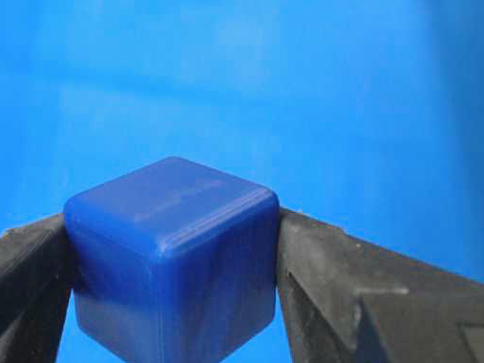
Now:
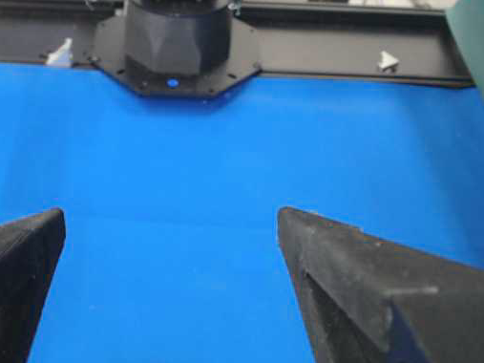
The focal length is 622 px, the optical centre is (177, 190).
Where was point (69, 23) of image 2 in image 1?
out of view
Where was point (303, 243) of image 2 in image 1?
on the gripper
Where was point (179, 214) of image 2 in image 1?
[162, 84]
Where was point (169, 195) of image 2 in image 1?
[152, 60]
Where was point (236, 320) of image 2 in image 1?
hidden
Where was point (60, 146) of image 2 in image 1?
out of view
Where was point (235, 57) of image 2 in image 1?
out of view
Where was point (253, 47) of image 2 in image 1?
out of view
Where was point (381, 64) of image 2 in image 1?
out of view
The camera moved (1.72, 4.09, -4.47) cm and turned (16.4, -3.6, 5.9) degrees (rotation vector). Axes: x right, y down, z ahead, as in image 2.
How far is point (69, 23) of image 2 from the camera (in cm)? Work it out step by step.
In image 1: out of view, so can't triangulate
Depth by eye: about 82.9 cm
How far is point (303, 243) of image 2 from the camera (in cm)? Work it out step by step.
In image 1: it moves with the camera, so can't triangulate
Depth by eye: about 13.3 cm
